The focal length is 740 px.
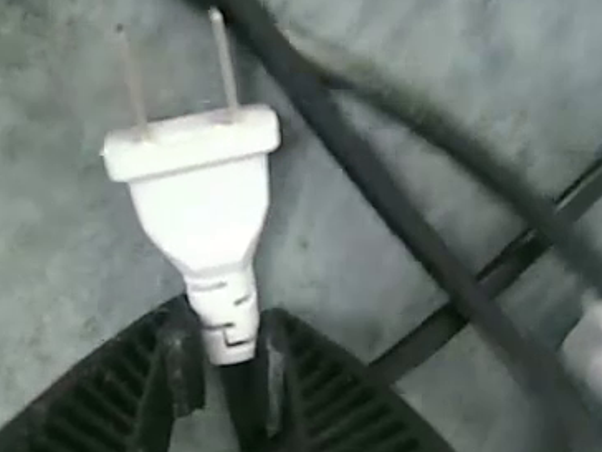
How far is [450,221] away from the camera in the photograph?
4.85 inches

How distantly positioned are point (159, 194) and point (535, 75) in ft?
0.206

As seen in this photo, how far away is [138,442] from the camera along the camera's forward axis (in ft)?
0.306

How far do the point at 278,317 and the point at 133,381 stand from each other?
0.025m

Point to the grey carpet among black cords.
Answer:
[409, 163]

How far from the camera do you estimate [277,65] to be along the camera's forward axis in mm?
108

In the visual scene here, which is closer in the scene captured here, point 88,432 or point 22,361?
point 88,432

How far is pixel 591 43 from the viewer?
12.1cm

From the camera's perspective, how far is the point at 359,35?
0.369ft

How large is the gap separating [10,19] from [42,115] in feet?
0.045

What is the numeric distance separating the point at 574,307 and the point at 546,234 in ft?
0.073

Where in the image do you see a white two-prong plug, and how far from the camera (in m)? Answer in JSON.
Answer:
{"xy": [195, 177], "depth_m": 0.102}

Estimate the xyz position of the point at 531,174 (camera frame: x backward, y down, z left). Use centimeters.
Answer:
(-12.5, -0.9, -3.8)

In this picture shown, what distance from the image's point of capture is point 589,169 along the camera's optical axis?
12.6cm

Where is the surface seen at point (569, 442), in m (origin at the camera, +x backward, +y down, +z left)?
(-0.129, 0.037, -0.046)

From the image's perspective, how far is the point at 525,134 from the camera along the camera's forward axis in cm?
12.2

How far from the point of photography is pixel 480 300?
12.1 centimetres

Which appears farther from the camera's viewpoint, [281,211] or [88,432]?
[281,211]

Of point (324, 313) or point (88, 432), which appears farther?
point (324, 313)
